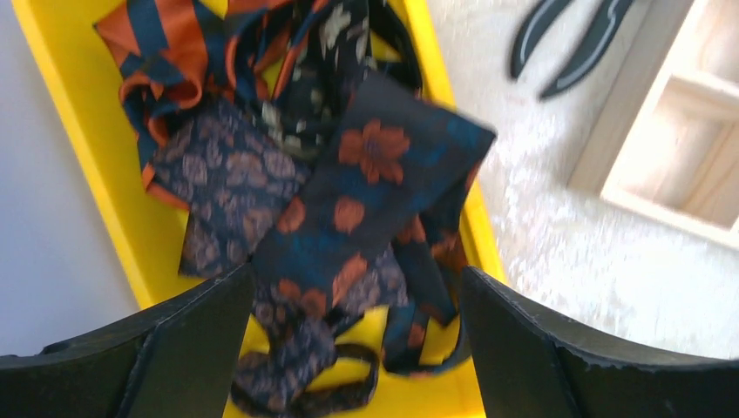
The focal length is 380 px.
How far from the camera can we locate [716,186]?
9.70 inches

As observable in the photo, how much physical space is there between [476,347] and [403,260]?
14.7cm

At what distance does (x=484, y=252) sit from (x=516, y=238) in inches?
2.86

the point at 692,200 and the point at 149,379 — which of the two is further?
the point at 692,200

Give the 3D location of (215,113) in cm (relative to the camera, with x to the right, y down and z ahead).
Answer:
(-9.5, -5.8, 22.4)

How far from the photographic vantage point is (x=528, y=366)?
0.083m

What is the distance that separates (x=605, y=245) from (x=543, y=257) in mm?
46

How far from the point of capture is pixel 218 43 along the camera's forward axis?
24.8 centimetres

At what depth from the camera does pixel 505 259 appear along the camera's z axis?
292 mm

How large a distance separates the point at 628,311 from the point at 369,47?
0.273 meters

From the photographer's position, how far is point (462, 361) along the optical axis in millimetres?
271

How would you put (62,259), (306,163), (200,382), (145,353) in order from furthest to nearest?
(62,259), (306,163), (200,382), (145,353)

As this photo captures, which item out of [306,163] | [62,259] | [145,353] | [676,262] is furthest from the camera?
[676,262]

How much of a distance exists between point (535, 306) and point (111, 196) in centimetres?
26.7

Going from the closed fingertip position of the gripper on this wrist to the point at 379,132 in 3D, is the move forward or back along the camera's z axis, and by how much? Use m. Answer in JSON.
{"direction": "forward", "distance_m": 0.044}

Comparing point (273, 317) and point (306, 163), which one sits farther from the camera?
point (273, 317)

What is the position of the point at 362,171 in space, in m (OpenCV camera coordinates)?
(-0.006, -0.022, 0.212)

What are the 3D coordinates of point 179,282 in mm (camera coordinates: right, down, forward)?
(-147, 54, 282)

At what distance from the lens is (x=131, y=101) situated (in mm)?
236

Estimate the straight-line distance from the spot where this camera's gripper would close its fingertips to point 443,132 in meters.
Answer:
0.083

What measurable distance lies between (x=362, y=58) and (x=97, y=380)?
184 millimetres

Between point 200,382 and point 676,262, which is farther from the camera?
point 676,262

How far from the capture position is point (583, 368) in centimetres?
6.2

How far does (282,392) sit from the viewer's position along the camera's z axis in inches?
10.05

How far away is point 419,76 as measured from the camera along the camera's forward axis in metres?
0.225

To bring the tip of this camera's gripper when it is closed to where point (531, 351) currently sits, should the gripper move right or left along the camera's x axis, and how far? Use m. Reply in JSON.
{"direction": "right", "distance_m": 0.042}

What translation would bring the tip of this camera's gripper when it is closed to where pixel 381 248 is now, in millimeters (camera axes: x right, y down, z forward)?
(11, -1, 81)
